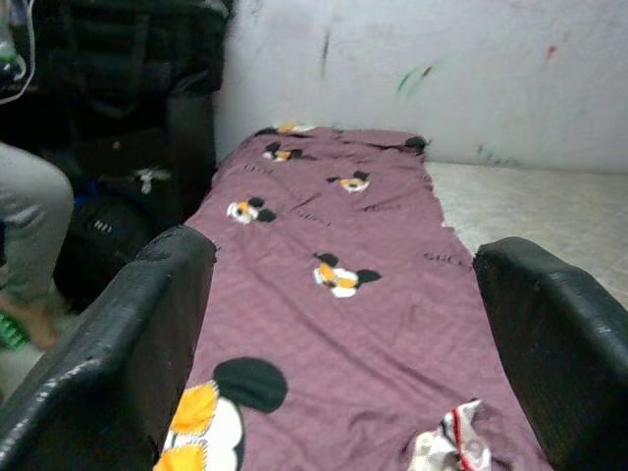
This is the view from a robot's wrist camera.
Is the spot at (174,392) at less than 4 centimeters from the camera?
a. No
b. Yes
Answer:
a.
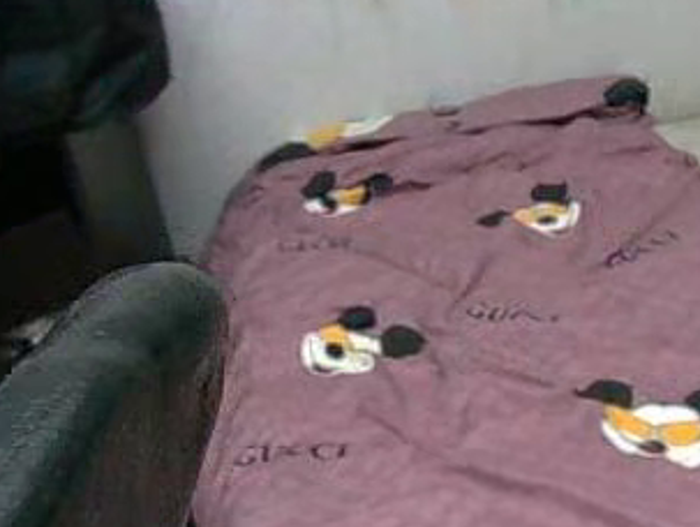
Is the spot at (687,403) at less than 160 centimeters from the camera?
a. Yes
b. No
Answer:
a.
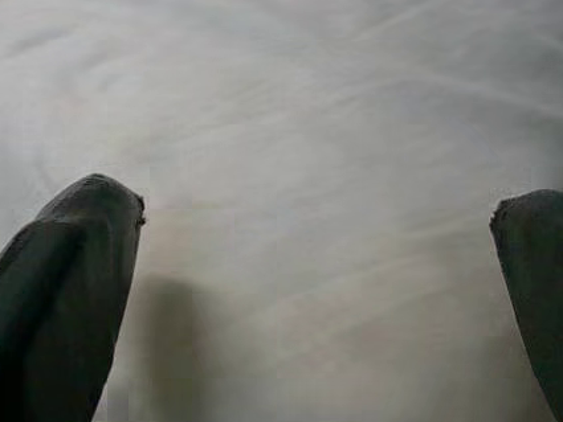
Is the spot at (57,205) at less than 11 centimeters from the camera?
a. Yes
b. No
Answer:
a.
